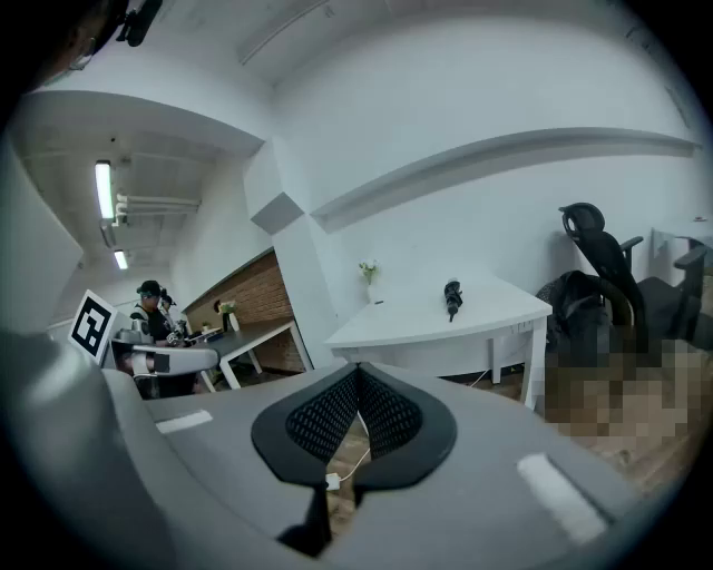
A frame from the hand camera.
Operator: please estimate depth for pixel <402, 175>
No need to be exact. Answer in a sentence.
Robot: Along the camera's viewing axis, pixel <402, 175> is 89 cm out.
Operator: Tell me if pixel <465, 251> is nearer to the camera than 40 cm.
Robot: no
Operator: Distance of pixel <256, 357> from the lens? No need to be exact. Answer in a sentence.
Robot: Measured from the camera, pixel <256, 357> is 212 cm away.
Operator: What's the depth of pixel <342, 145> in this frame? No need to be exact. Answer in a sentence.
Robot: From where the picture was taken, pixel <342, 145> is about 89 cm away.
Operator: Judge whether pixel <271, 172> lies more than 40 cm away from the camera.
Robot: yes
